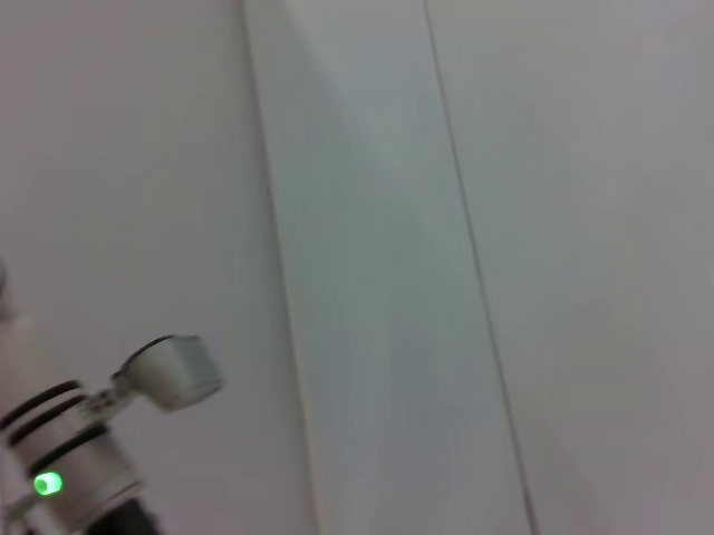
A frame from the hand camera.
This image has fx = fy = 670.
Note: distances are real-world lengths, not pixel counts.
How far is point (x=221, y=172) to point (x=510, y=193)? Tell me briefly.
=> As the crow flies, point (x=221, y=172) to point (x=510, y=193) is 21.1in.
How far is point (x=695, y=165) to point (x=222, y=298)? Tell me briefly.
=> As the crow flies, point (x=695, y=165) to point (x=222, y=298) is 26.9in.
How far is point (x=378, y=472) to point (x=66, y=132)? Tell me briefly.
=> As the crow flies, point (x=378, y=472) to point (x=66, y=132) is 23.8in.
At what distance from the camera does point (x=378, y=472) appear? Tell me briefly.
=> Point (x=378, y=472) appears at a camera distance of 34.1in.
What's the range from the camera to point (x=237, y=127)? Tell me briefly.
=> In this image, the depth of point (x=237, y=127) is roughly 42.7in.
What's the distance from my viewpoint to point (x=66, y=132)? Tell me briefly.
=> The image puts point (x=66, y=132) at a depth of 35.5in.
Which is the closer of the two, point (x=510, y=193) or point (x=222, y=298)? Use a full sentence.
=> Looking at point (x=510, y=193) and point (x=222, y=298), what sits nearer the lens is point (x=510, y=193).
